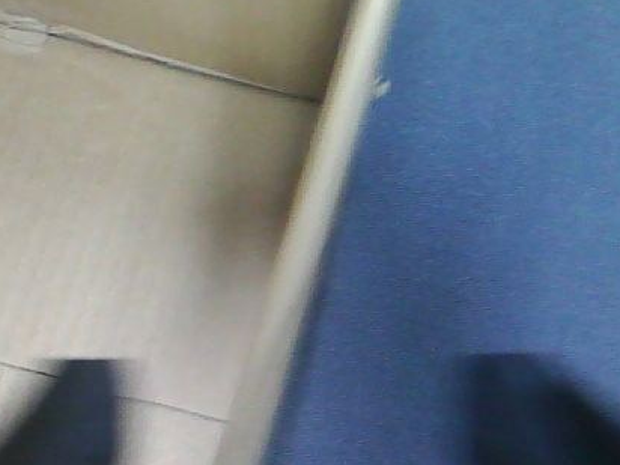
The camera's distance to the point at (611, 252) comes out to 34.5 centimetres.
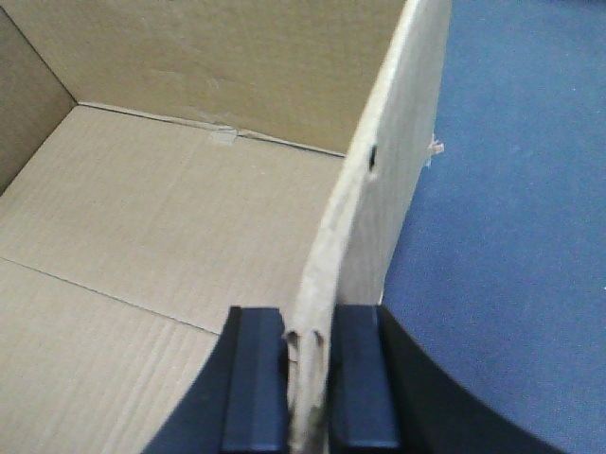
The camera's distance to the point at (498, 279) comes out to 45.5 centimetres.
